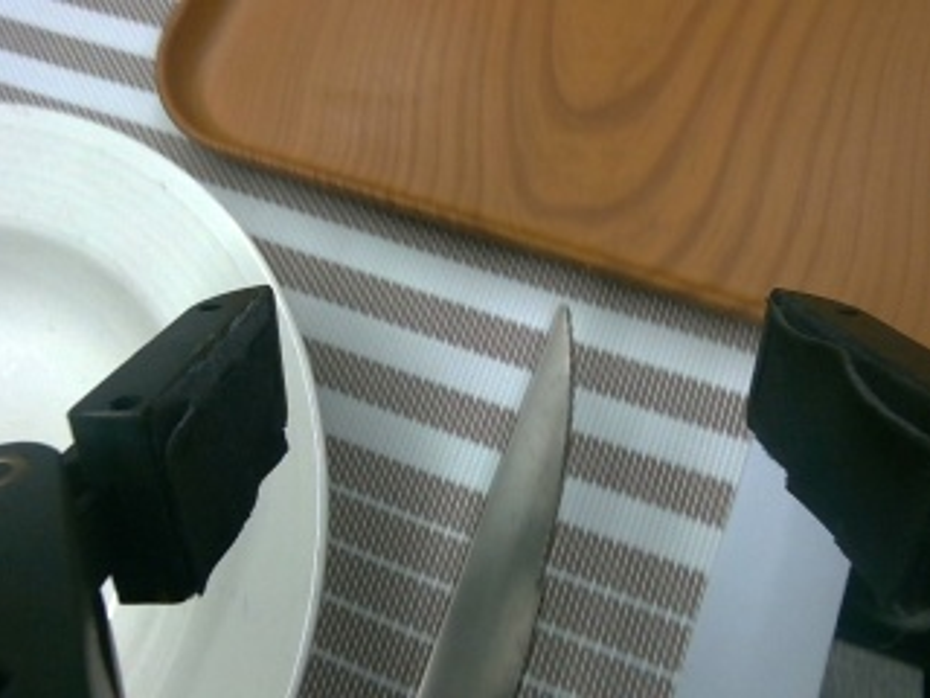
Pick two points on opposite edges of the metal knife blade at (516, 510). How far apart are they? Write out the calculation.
Real span ≈ 1.8 cm
Edge pixels: (485, 499), (554, 523)
Span in the image = √((554 − 485)² + (523 − 499)²) = 73 px
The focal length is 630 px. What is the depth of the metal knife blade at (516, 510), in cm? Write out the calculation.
Depth = focal length × real span ÷ span in the image = 630 × 1.8 ÷ 73 = 15.5 cm
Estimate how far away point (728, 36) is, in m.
0.18
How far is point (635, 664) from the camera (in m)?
0.15
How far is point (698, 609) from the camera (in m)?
0.15
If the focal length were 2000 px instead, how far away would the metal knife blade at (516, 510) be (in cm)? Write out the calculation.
Depth = focal length × real span ÷ span in the image = 2000 × 1.8 ÷ 73 = 49.3 cm
